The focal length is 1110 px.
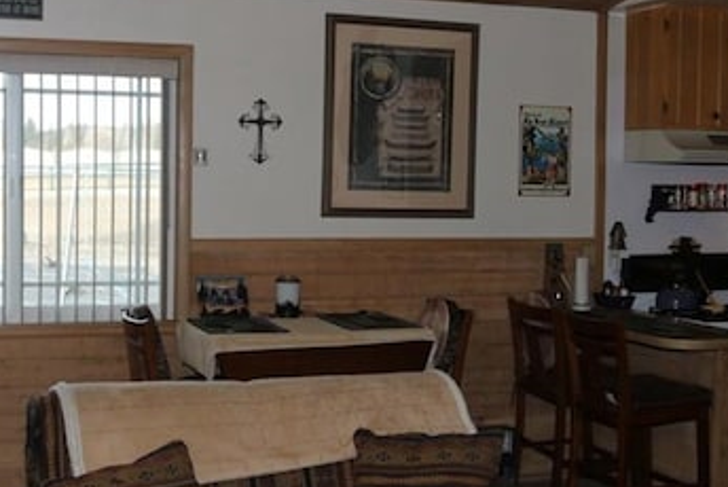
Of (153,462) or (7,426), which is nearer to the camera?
(153,462)

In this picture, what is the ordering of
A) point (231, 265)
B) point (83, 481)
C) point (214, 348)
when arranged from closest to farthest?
1. point (83, 481)
2. point (214, 348)
3. point (231, 265)

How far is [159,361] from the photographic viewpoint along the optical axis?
4.21 m

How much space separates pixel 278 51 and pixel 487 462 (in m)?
2.52

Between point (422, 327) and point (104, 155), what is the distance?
5.32ft

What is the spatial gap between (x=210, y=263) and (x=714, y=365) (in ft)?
7.36

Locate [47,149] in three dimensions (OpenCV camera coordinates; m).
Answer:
(-1.41, -0.42, 4.85)

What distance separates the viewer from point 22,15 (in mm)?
4671

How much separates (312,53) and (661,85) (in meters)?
1.81

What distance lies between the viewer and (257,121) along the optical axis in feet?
16.8

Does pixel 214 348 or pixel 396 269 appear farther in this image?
pixel 396 269

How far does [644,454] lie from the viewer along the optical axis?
5357 mm

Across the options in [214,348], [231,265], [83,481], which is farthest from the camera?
[231,265]

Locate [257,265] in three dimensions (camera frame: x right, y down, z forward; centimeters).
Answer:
(-50, 10, 516)

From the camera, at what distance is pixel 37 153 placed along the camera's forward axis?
4831 mm

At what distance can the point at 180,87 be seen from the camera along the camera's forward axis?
4.99m

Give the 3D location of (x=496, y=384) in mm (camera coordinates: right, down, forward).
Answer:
(657, 705, 5690)

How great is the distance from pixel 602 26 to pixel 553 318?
172 cm

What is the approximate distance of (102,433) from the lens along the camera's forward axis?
3.04 m

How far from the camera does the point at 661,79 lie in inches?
226

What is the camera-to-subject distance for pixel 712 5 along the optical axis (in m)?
5.69

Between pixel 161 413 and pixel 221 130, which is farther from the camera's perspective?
pixel 221 130

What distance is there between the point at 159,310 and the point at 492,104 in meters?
1.94
